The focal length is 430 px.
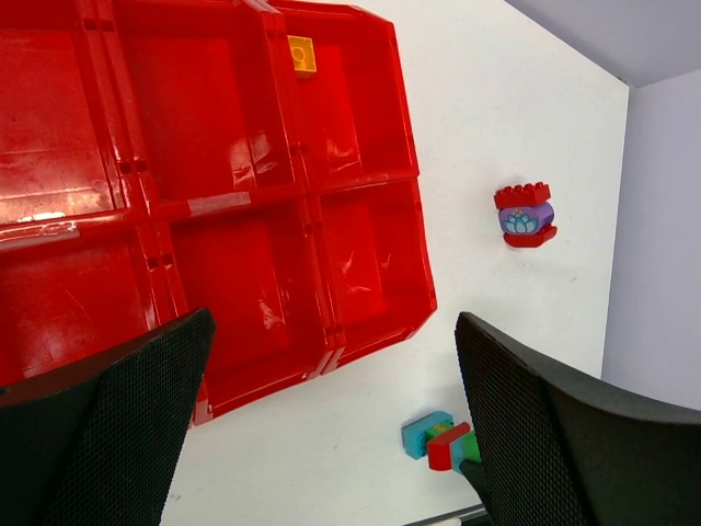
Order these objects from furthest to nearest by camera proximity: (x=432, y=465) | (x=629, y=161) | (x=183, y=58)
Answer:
1. (x=629, y=161)
2. (x=432, y=465)
3. (x=183, y=58)

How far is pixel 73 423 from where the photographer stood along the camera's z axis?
0.076 metres

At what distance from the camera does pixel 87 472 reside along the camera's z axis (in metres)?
0.080

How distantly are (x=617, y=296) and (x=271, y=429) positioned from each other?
0.674 metres

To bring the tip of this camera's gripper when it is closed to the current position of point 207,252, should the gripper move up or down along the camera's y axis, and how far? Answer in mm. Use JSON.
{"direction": "up", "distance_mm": 29}

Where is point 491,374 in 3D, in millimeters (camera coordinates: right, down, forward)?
(38, 29, 114)

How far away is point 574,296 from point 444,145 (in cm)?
36.2

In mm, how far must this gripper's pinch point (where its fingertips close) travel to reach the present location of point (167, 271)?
186

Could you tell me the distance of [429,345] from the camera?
0.532 m

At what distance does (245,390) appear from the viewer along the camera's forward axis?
0.362m

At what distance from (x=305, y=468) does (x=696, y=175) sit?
75.3 cm

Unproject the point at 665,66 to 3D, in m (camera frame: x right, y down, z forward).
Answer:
(0.527, -0.332, 0.707)

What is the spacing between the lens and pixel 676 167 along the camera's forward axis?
2.352 feet

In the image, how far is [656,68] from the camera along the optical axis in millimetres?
717

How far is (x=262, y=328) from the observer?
408 millimetres

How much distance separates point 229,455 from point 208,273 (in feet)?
0.572

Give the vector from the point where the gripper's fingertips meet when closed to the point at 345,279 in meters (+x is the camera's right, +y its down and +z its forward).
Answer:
(0.002, -0.003, 0.310)

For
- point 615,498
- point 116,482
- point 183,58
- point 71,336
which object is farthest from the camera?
point 183,58

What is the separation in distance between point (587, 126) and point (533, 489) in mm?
751

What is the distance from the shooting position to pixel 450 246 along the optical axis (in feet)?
1.783

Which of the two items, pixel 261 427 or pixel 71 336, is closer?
pixel 71 336

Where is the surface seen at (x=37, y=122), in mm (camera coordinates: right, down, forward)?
(-229, -106, 312)

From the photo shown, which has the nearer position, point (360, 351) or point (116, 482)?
point (116, 482)

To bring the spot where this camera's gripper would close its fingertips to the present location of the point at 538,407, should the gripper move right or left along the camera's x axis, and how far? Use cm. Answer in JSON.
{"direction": "right", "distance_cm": 4.4}

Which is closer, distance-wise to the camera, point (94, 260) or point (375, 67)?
point (94, 260)

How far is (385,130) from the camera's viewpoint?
1.363ft

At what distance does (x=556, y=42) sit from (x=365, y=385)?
0.578m
